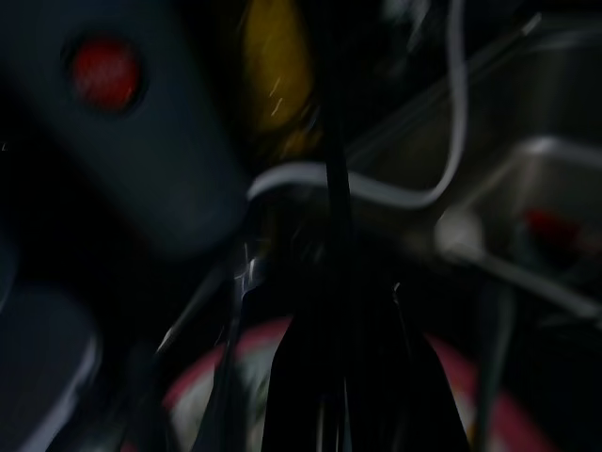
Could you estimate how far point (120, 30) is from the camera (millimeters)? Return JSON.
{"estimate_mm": 207}
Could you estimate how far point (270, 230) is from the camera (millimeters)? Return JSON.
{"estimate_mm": 312}
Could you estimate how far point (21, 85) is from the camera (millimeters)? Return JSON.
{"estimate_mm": 201}
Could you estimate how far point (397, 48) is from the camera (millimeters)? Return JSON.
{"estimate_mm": 481}
